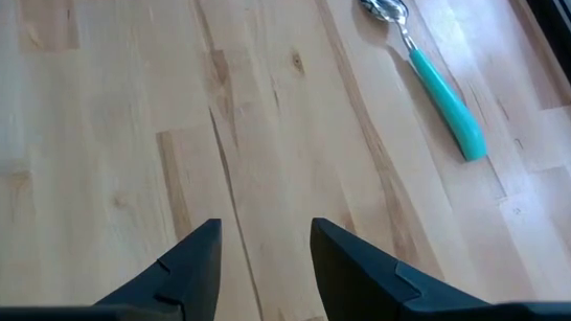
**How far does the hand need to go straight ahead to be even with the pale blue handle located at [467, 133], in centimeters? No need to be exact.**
18cm

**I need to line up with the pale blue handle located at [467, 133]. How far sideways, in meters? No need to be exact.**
right by 0.18m

